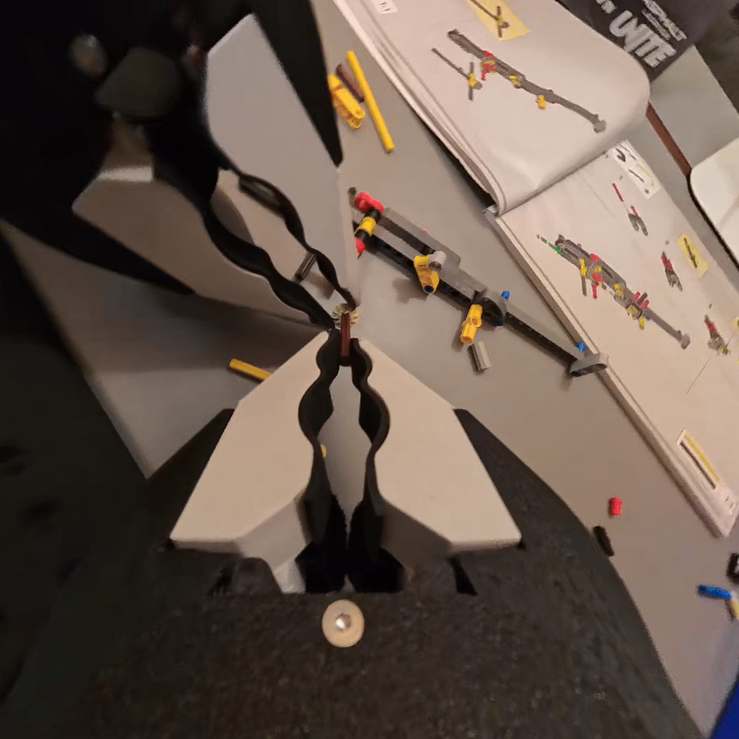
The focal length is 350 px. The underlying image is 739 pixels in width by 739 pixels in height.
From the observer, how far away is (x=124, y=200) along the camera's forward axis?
0.094 m

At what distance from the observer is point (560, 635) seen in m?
0.052

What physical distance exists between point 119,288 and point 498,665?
0.588 feet

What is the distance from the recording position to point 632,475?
237 mm

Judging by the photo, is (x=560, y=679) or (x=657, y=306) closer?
(x=560, y=679)

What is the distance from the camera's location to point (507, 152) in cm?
25.2

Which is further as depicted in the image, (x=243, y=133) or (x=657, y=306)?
(x=657, y=306)

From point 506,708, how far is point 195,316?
0.165 metres

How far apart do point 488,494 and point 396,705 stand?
0.134 ft

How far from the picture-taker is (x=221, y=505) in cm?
6.8

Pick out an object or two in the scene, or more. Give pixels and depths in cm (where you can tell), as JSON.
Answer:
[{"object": "open instruction booklet", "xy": [611, 277], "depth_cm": 27.2}, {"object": "short brown axle", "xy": [346, 338]}, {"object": "long grey beam assembly", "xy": [453, 272], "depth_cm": 21.3}]

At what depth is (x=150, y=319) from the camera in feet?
0.494

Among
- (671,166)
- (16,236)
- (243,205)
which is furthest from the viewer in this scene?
(671,166)

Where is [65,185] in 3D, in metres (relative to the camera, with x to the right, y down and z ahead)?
(-0.078, -0.047, 0.087)

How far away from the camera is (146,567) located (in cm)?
5.7

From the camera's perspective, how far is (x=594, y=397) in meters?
0.242

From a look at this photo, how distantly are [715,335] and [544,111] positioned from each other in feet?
0.735

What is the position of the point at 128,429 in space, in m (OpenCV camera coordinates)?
(-0.099, 0.024, 0.137)
